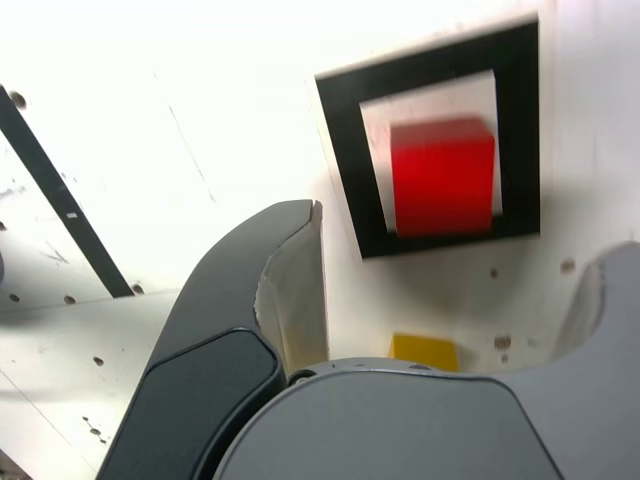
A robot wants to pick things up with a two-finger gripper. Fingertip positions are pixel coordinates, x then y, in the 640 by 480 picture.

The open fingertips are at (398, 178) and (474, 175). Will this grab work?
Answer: No

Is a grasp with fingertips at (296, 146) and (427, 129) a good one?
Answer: No

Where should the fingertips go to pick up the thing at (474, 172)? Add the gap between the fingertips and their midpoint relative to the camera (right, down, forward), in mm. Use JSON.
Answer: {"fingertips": [[369, 172], [505, 159]], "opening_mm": 62, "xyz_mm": [56, -35, 185]}

